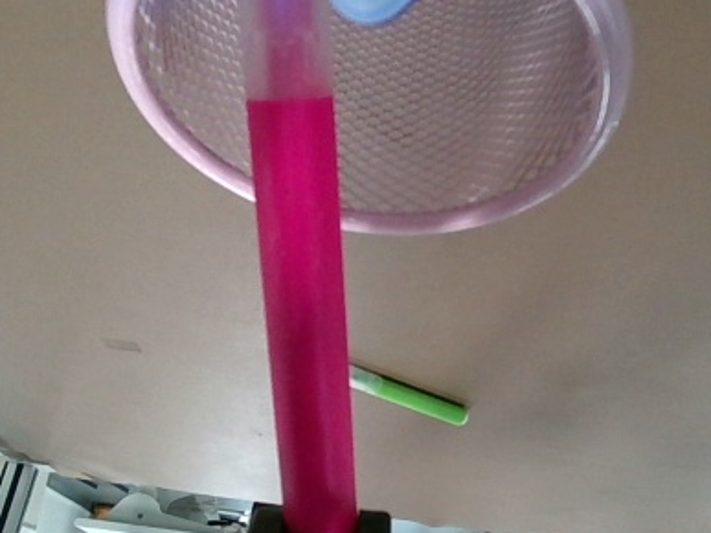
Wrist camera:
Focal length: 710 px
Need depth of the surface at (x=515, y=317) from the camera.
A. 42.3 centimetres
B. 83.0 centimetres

A

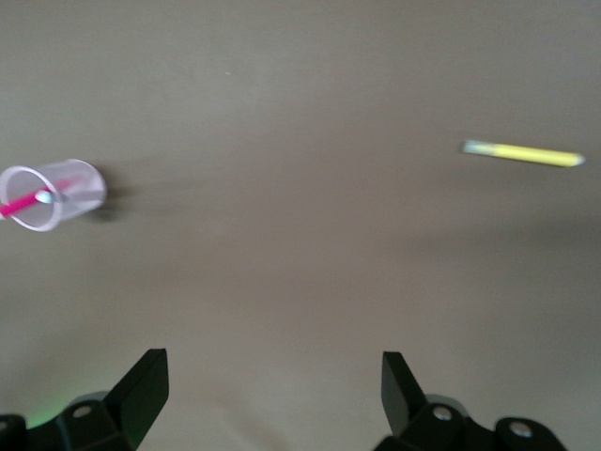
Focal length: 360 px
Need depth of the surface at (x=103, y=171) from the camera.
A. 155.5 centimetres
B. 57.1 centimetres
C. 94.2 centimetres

B

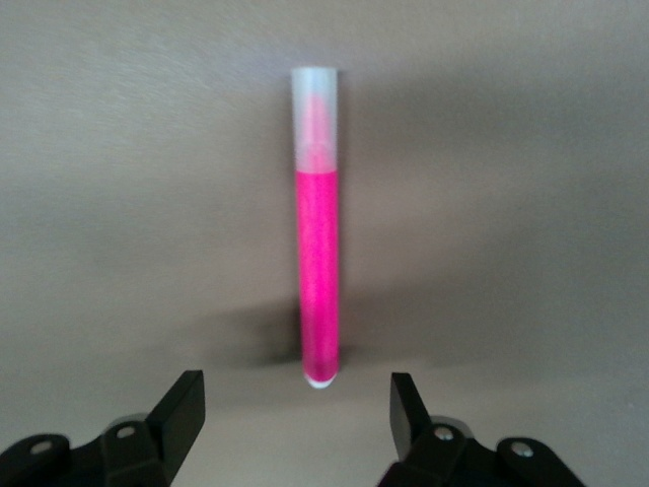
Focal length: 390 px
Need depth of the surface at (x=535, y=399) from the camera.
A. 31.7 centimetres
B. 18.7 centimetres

B

